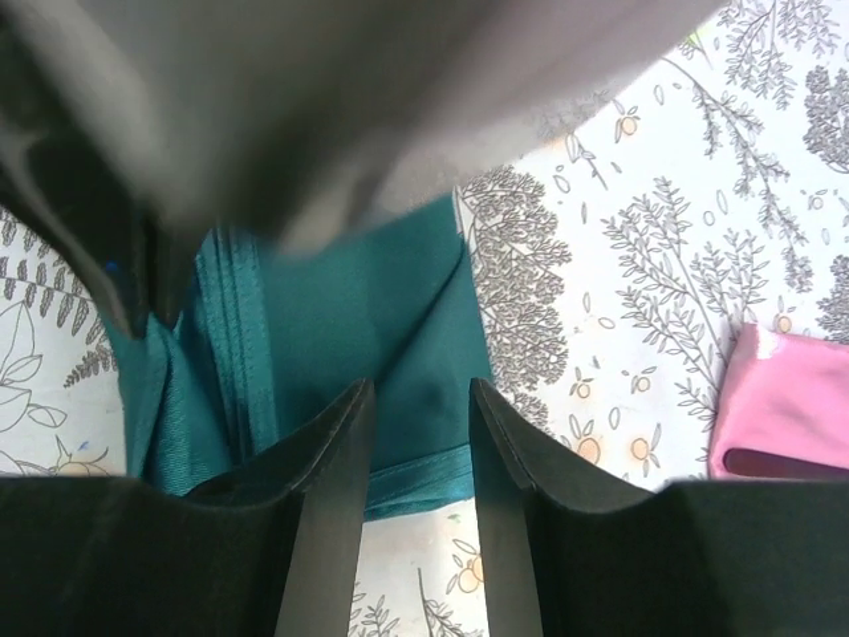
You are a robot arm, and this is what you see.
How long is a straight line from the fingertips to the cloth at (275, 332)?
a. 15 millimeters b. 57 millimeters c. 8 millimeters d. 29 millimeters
b.

